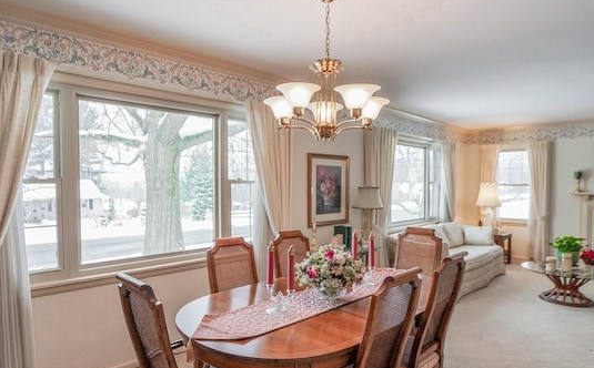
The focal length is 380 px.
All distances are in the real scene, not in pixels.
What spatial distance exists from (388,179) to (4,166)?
444cm

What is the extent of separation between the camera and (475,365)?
314cm

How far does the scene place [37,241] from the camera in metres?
2.56

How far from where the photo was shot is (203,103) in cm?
340

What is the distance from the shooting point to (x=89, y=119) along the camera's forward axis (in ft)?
9.27

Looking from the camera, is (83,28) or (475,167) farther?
(475,167)

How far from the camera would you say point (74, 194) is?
2.70 meters

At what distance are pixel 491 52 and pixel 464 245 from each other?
3750mm

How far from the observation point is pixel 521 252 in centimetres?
719

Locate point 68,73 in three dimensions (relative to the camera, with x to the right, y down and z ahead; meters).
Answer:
(-1.57, -0.76, 2.59)

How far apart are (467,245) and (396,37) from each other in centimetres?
436

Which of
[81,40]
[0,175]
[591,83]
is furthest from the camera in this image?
[591,83]

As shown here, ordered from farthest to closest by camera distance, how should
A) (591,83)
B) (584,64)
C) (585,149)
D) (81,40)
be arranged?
(585,149) > (591,83) > (584,64) > (81,40)

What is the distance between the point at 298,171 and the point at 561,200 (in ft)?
17.0

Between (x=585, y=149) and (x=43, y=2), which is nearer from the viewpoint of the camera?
(x=43, y=2)

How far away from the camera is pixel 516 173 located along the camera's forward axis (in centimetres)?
727

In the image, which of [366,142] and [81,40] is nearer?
[81,40]

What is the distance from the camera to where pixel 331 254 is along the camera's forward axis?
2133 mm

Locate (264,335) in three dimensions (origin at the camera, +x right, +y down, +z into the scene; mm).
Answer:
(-151, 704, 1772)

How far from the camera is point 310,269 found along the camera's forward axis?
83.1 inches

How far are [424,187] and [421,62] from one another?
142 inches

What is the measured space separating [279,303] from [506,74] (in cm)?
324

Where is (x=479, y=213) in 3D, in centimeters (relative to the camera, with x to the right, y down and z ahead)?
(359, 58, 772)
